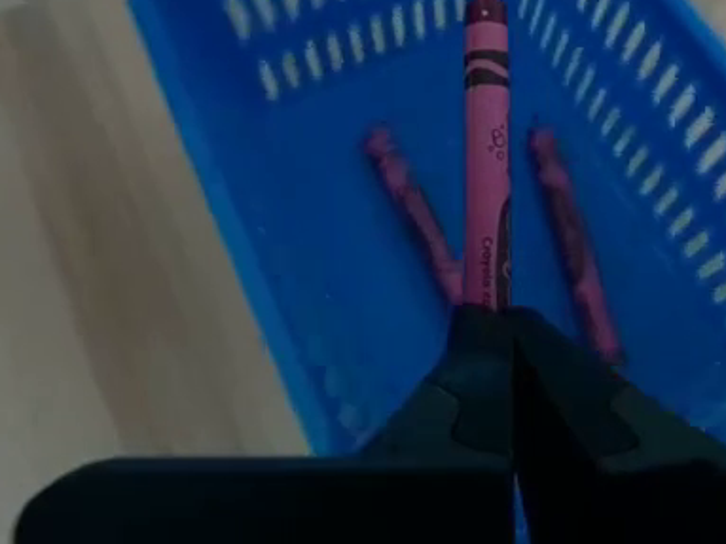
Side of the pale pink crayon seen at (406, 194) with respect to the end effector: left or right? Going by the photo, left.
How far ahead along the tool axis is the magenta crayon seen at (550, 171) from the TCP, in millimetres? Roughly 75 millimetres ahead of the tips.
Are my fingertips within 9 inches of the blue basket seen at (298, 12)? yes
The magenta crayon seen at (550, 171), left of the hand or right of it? I'm going with right.
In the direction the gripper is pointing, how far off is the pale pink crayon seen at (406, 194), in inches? 2.8 inches forward.
